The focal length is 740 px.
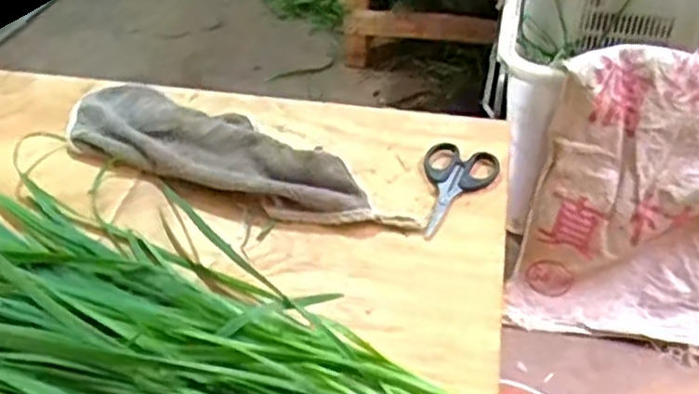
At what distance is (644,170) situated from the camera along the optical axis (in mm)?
1082

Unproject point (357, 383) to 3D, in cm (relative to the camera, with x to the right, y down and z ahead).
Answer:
(0.4, 10.4, 41.3)

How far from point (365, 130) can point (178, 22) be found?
168.1 cm

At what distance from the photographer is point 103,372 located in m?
0.392

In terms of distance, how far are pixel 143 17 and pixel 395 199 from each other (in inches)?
74.03

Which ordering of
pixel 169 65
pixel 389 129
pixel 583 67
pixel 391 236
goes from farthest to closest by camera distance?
pixel 169 65
pixel 583 67
pixel 389 129
pixel 391 236

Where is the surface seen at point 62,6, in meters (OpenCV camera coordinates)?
(-0.973, -0.648, 2.514)

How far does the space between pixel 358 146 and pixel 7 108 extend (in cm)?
35.3

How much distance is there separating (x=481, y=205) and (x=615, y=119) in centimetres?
54.1

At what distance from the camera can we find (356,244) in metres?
0.574

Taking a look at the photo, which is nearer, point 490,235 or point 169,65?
point 490,235

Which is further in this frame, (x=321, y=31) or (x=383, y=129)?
(x=321, y=31)

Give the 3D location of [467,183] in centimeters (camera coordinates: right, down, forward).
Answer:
(9.9, -1.1, 62.4)

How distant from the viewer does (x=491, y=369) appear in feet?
1.560

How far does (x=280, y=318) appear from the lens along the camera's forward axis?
45.6cm

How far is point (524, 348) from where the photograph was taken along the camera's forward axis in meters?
1.174

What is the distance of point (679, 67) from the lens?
103.7 centimetres

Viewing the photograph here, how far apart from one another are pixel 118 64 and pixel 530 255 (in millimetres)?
1324

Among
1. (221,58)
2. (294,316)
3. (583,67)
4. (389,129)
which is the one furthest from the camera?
(221,58)

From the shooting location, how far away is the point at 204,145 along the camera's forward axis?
63.8cm

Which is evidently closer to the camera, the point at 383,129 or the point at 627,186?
the point at 383,129

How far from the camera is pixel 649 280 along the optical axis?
1.189 meters

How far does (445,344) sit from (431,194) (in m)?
0.154
